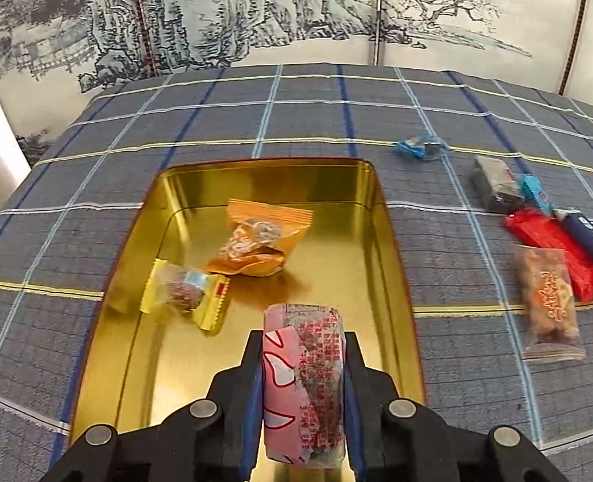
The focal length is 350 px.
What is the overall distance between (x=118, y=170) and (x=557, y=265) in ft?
1.480

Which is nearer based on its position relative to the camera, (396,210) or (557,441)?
(557,441)

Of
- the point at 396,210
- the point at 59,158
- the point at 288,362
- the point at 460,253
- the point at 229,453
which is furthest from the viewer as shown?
the point at 59,158

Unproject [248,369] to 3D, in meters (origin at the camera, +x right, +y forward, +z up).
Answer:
(-0.013, 0.092, -0.036)

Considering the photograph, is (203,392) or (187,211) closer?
(203,392)

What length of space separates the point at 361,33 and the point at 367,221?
0.561 m

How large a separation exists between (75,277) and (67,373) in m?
0.092

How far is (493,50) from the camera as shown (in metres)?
0.614

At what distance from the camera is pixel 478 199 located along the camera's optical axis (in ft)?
1.018

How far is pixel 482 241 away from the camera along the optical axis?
272mm

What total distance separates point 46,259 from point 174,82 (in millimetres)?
419

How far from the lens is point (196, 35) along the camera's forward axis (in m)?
0.626

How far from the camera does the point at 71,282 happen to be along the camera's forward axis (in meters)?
0.257

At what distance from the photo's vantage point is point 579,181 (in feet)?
1.104

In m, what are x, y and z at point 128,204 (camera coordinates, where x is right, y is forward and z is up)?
(-0.170, 0.324, 0.037)

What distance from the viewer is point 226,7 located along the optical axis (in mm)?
587

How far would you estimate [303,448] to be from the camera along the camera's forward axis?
3.63 inches

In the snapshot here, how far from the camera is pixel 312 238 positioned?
0.928 ft

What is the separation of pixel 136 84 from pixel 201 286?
21.83 inches

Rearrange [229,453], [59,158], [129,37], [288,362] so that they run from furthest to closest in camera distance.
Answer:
1. [129,37]
2. [59,158]
3. [288,362]
4. [229,453]

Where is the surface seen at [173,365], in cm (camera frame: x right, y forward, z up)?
(-8.1, 21.0, -8.1)

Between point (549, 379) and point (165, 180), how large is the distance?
33.2 centimetres

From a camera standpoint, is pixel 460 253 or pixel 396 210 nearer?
pixel 460 253
